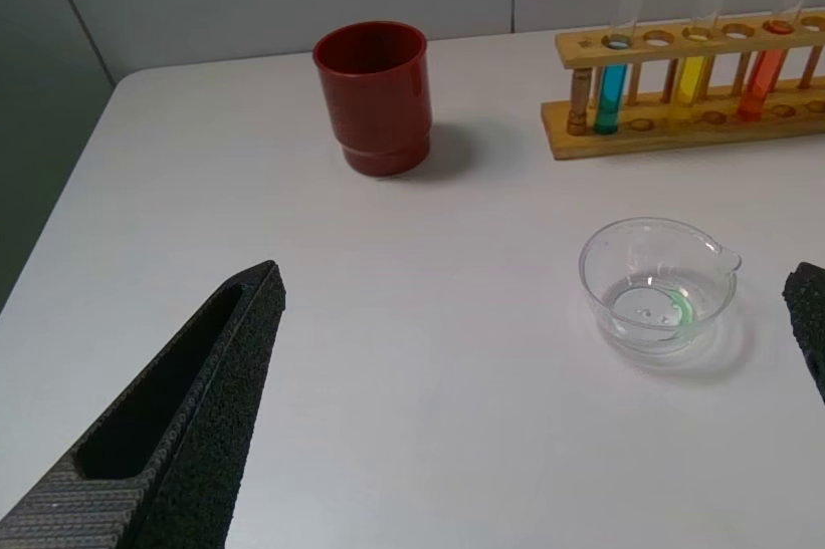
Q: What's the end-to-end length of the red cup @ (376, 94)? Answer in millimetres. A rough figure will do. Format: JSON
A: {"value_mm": 115}
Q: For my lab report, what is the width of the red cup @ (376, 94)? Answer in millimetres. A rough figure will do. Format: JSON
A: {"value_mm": 74}
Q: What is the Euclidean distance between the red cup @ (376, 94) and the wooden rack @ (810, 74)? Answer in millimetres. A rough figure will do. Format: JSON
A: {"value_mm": 346}
